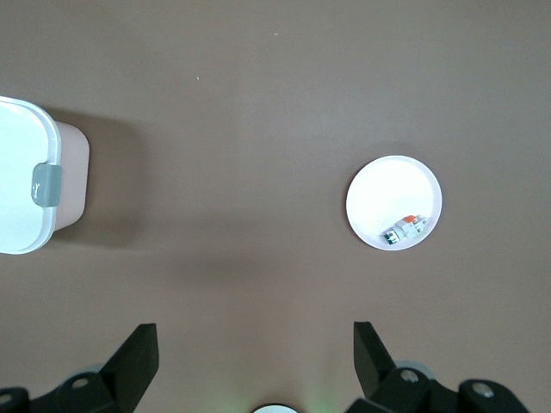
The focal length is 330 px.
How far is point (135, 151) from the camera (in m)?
0.649
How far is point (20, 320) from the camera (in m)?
0.697
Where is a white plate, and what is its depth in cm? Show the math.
Pixel: (393, 188)
Edge pixels: (346, 203), (441, 203)
Apparent size = 441 - 346 = 95 px
Real size ≈ 18.4 cm
Depth = focal length · real size / apparent size = 330 · 18.4 / 95 = 63.9 cm
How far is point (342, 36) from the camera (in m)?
0.617
